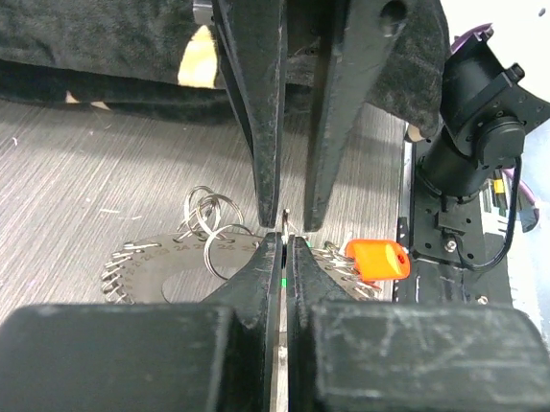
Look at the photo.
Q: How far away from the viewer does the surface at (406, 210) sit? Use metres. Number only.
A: 0.378
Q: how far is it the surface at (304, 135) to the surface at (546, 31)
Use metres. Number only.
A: 0.237
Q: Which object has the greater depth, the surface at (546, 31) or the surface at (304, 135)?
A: surface at (304, 135)
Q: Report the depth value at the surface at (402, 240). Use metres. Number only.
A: 0.359
